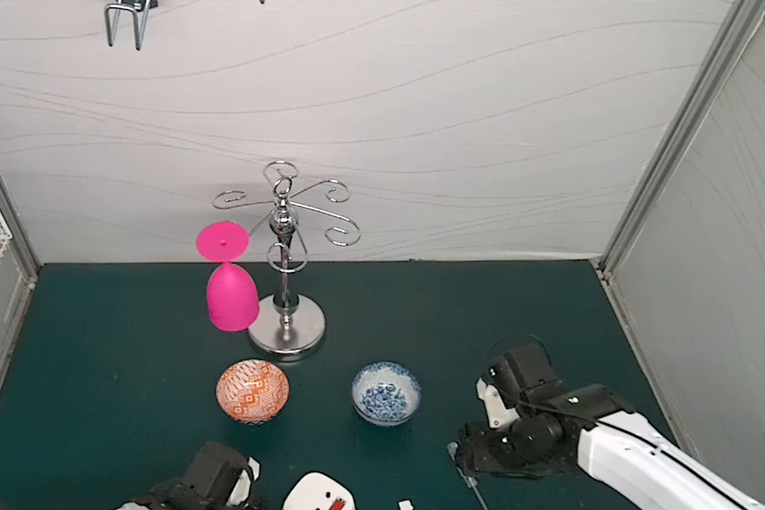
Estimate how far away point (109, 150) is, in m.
1.051
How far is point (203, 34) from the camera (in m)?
0.894
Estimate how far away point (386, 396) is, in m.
1.024
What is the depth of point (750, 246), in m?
0.896
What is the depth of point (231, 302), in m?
0.926
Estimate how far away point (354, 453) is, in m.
0.960
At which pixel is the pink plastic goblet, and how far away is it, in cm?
(233, 292), 92.4 cm
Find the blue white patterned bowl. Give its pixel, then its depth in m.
(383, 393), 1.024 m
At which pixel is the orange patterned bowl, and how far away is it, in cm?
(254, 390), 102.3 cm
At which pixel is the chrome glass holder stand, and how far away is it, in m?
(286, 323), 1.110 m
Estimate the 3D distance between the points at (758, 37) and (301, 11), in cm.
66.5
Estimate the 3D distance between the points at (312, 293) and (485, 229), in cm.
37.0
